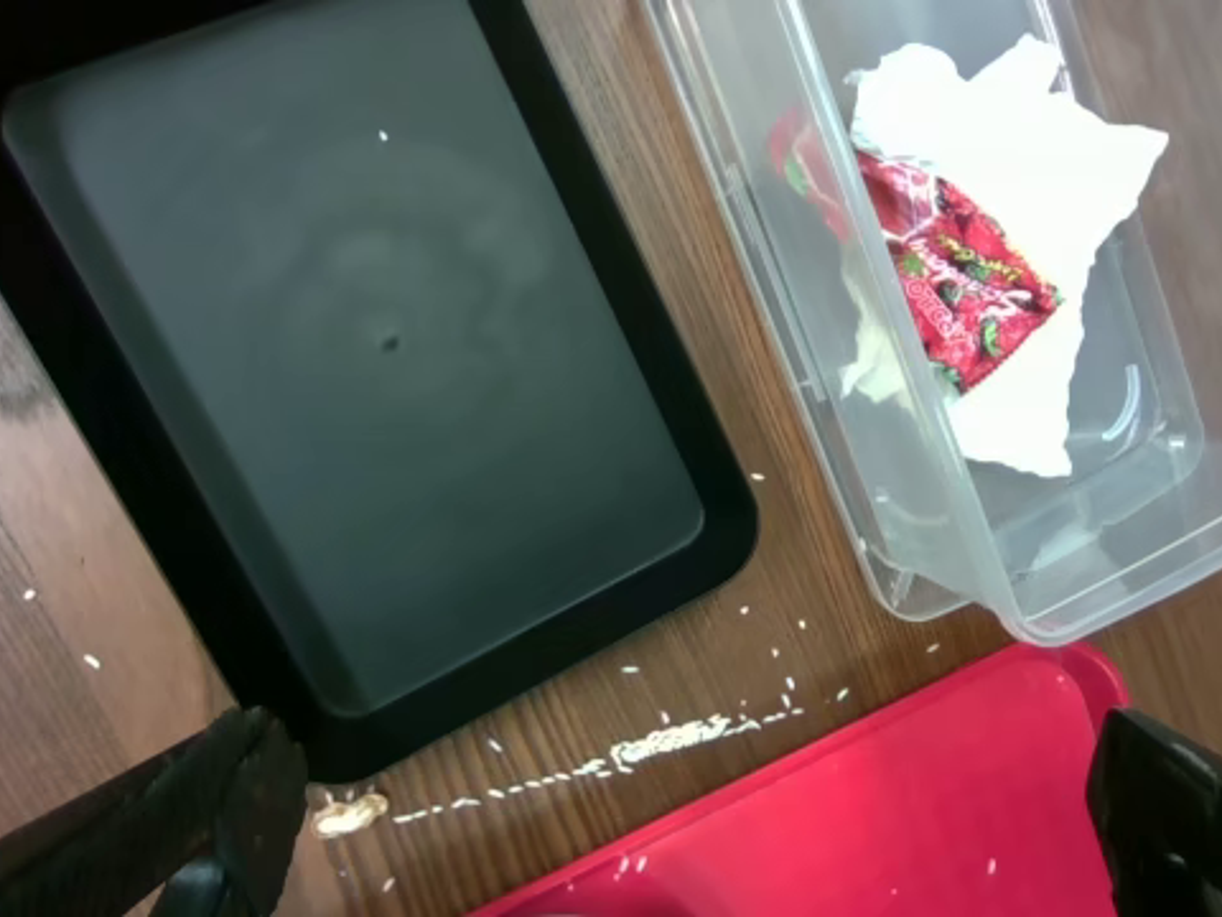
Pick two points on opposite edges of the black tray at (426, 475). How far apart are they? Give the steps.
True size ≈ 20.4 cm
Edge pixels: (80, 425), (587, 147)
Apparent size = √((587 - 80)² + (425 - 147)²) = 578 px
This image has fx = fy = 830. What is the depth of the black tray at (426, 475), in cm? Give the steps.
Depth = focal length × true size / apparent size = 830 × 20.4 / 578 = 29.3 cm
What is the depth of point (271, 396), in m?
0.30
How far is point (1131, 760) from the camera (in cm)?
8.7
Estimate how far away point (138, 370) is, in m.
0.29
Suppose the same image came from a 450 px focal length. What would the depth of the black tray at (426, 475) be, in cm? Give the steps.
Depth = focal length × true size / apparent size = 450 × 20.4 / 578 = 15.9 cm
